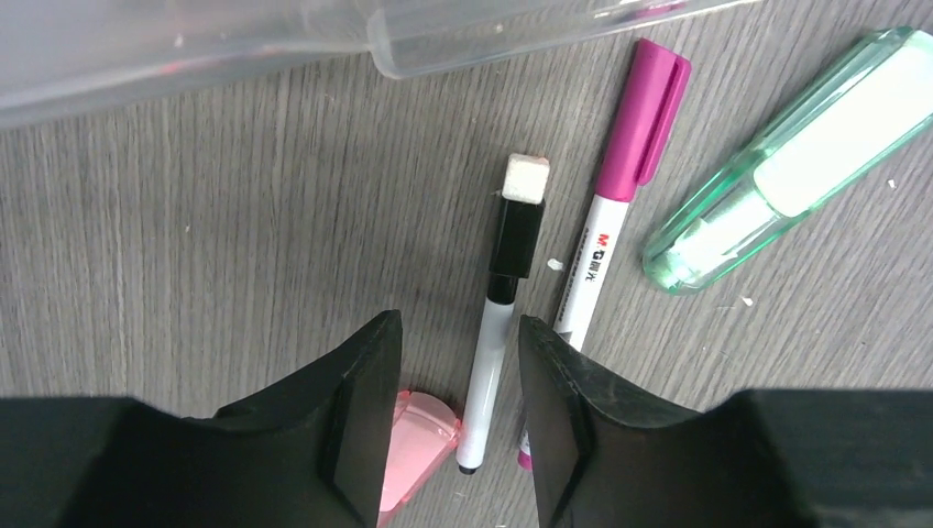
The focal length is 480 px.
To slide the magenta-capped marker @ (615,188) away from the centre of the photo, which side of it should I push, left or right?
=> left
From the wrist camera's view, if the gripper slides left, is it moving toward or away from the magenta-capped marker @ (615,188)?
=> away from
